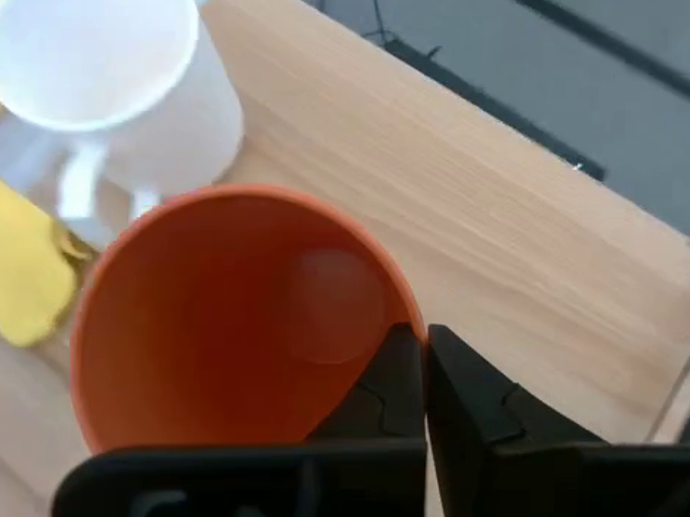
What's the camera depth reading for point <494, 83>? ~131.5 cm
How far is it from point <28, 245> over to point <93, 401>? ~36.9 cm
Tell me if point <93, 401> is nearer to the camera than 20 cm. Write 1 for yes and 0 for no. 1
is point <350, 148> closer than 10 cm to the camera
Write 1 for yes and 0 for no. 0
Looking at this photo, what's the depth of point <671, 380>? ~23.5 cm
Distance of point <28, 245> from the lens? ~41.0 cm
